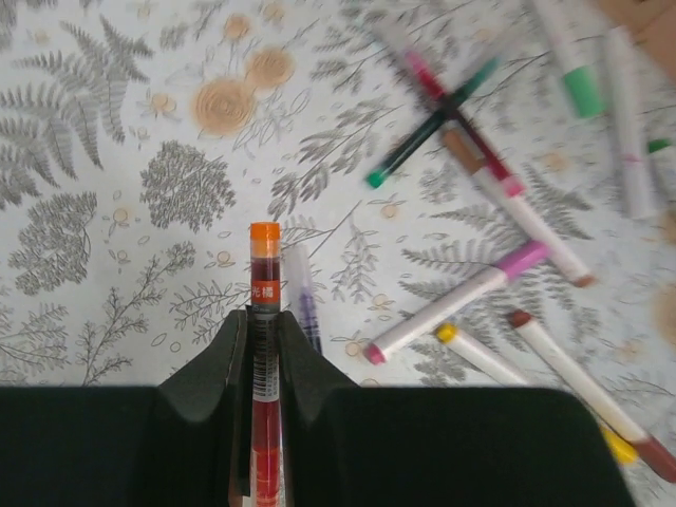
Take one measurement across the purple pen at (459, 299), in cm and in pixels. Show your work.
True size ~ 12.5 cm
Edges: (367, 357), (545, 245)
Size in pixels = sqrt((545 - 367)**2 + (357 - 245)**2) = 210 px
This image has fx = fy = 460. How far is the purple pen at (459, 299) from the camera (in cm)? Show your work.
Depth = focal length * true size / size in pixels = 460 * 12.5 / 210 = 27.4 cm
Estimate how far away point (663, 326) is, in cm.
26.7
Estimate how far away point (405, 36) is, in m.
0.297
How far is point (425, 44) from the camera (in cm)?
30.0
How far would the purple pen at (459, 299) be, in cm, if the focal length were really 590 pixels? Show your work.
Depth = focal length * true size / size in pixels = 590 * 12.5 / 210 = 35.1 cm
